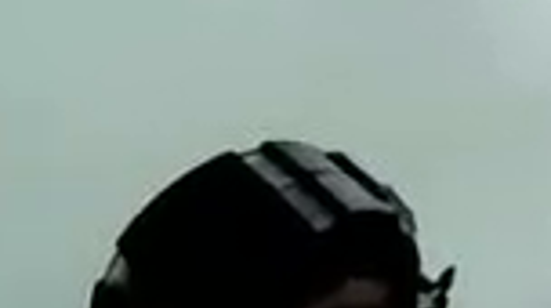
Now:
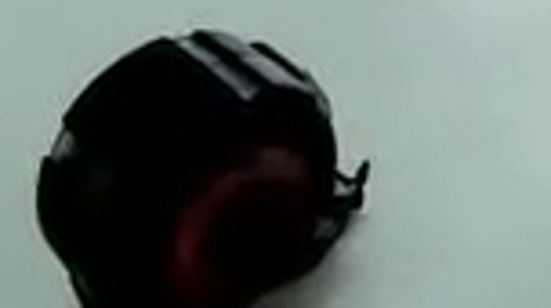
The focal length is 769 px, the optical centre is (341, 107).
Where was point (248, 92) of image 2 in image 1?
[323, 221]
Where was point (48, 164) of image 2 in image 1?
[101, 288]
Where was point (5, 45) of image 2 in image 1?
[67, 117]
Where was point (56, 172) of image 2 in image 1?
[109, 297]
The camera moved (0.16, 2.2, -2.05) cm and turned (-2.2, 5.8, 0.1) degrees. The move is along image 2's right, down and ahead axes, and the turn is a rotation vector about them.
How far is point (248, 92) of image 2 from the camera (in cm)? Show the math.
Match in image 1: (323, 221)
Lens distortion: small
Without the rotation = (323, 221) rotated by (2.2, -5.8, -0.1) degrees = (245, 192)
Disparity in y = 192 - 92 = 100 px
Pixels from centre = 192 - 107 = 85 px
Depth = (focal length * move down - pixels from centre * move ahead) / disparity = (769 * 2.2 - 85 * (-2.05)) / 100 = (1691.8 - (-174.25)) / 100 = 1866.05 / 100 = 18.7 cm
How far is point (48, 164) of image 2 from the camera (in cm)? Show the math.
Match in image 1: (101, 288)
Lens distortion: too large to triangulate
Estimated depth ≈ 19.3 cm
